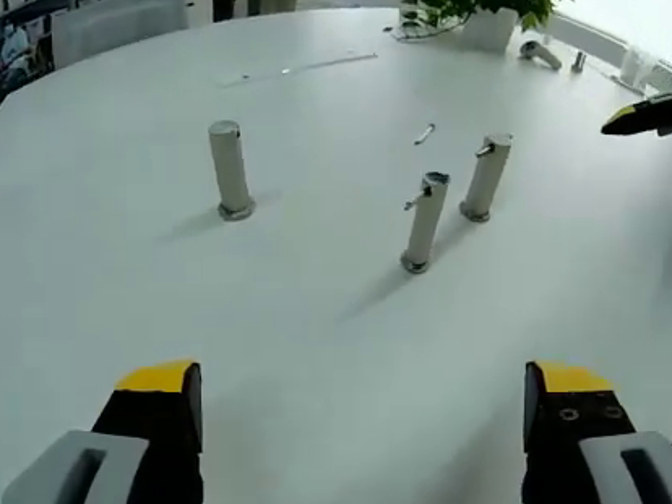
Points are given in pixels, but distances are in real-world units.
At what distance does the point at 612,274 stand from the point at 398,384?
0.19m

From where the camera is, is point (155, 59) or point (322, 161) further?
point (155, 59)

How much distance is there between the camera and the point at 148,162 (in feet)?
0.91

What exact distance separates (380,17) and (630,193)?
986 millimetres

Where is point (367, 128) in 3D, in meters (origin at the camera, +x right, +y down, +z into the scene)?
(0.032, -0.125, 0.332)

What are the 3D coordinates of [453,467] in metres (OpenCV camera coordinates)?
(0.050, 0.099, 0.126)

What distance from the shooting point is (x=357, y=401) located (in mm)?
150

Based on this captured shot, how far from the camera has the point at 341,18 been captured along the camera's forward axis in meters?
0.85

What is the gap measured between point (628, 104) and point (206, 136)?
1.00 meters

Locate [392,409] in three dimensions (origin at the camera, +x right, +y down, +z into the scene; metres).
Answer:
(0.025, 0.074, 0.148)

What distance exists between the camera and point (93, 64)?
1.882ft

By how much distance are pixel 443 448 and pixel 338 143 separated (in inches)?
10.33

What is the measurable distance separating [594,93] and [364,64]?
23.63 inches

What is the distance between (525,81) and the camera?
1.748 ft

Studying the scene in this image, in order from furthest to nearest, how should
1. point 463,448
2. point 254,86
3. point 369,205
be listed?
point 254,86 → point 369,205 → point 463,448

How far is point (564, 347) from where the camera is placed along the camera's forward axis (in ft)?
0.54

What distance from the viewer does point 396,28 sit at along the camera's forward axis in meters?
0.77

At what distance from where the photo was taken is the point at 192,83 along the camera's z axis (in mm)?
423

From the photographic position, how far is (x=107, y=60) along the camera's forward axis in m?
0.57

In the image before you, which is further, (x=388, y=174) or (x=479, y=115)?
(x=479, y=115)

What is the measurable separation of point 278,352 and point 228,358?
0.03m

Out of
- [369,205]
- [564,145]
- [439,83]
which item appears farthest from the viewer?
[439,83]

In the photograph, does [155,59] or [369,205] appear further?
[155,59]
